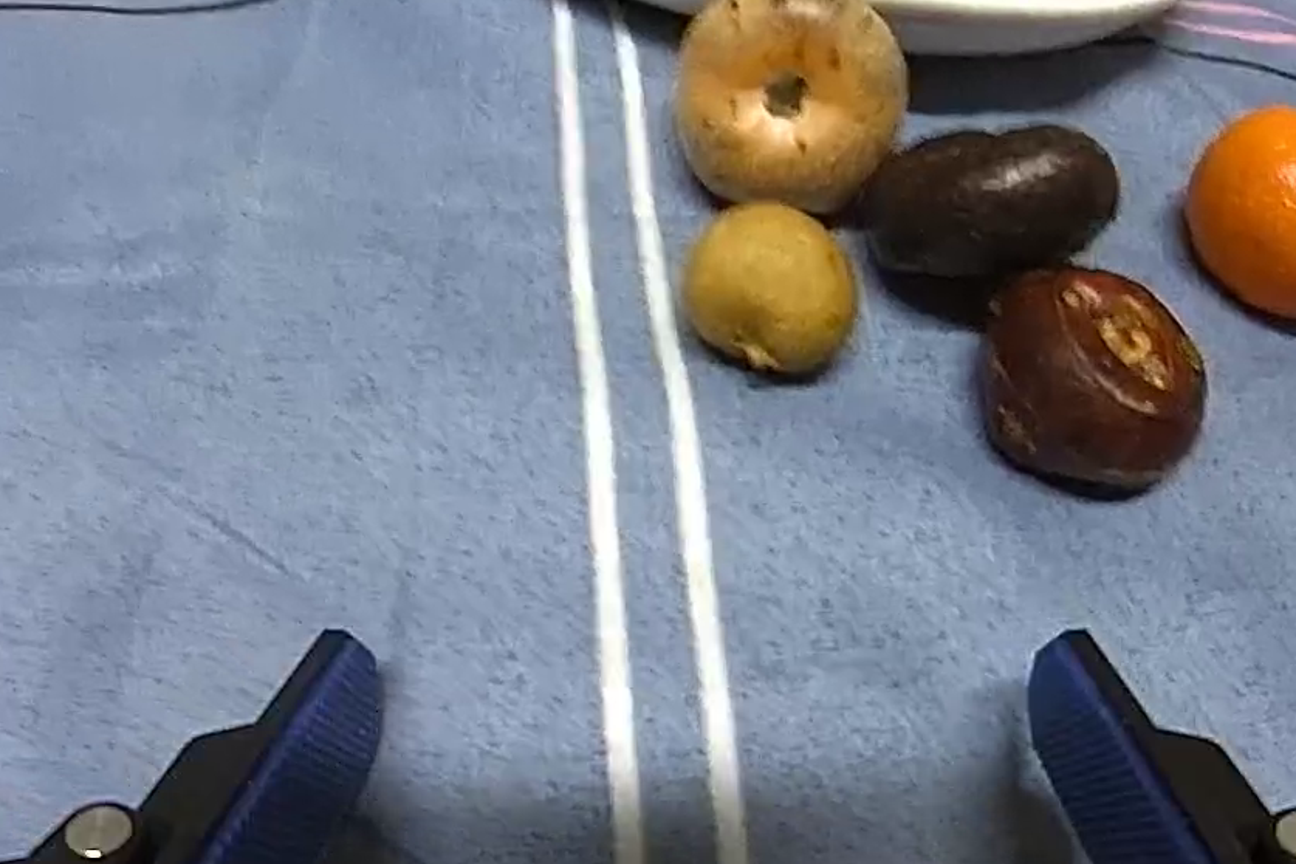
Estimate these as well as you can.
[request] Suppose a bug flipped the camera feed horizontally. Would the tan round fruit at (787, 93) then show up to the left or right of the brown wrinkled fruit at (1092, 381)?
[reply] right
[request] To swap the places of the tan round fruit at (787, 93) and the brown wrinkled fruit at (1092, 381), which way in the image must the tan round fruit at (787, 93) move, right or left?
[reply] right
[request] If a hook dragged the dark oblong fruit at (988, 197) horizontally until it reached the nearer side edge of the picture, would it move right or left?
[reply] right
[request] Suppose the white oval dish at (1011, 20) and a cup placed at the exact middle of the image trade positions. Which way does the white oval dish at (1011, 20) travel, left or right?
[reply] left
[request] If the small yellow-green fruit at (771, 285) and the dark oblong fruit at (988, 197) traded places in a tray, with the small yellow-green fruit at (771, 285) moving to where the dark oblong fruit at (988, 197) is, which way in the image would the small yellow-green fruit at (771, 285) move, left or right?
[reply] right
